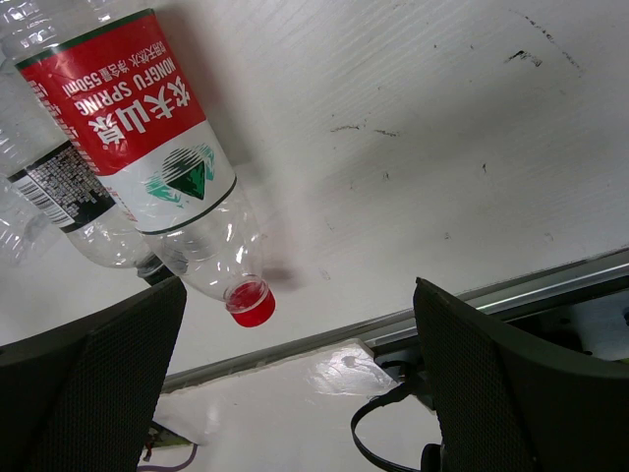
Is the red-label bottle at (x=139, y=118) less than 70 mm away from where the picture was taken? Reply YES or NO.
NO.

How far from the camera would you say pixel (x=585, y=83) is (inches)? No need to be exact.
About 7 in.

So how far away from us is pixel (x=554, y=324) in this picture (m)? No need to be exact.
About 0.26 m.

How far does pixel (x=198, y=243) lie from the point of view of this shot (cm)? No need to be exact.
About 21 cm.

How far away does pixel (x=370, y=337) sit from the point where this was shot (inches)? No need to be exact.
About 13 in.

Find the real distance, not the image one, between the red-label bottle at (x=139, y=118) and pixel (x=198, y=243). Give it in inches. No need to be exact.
About 3 in.

